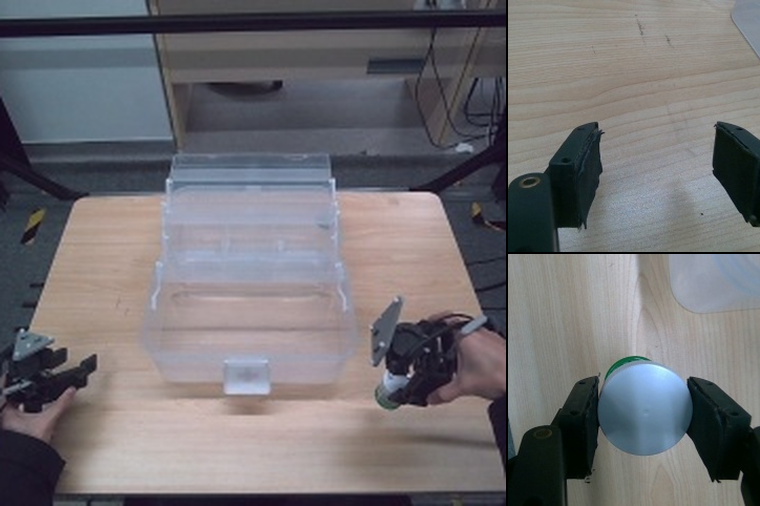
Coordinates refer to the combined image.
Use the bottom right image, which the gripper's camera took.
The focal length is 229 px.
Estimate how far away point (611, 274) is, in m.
0.19
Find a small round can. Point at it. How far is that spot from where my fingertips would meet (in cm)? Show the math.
Where the fingertips would meet: at (641, 393), depth ≈ 11.2 cm
Small round can: at (645, 409), depth ≈ 9.0 cm
Ahead = object depth − fingertip depth = 9.0 − 11.2 = -2.2 cm
Right of the fingertips ≈ 0.0 cm
Down from the fingertips ≈ 0.5 cm
Straight-line distance = √(ahead² + right² + down²) = √((-2.2)² + 0.0² + 0.5²) = 2.3 cm
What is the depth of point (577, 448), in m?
0.07
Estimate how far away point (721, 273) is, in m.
0.20
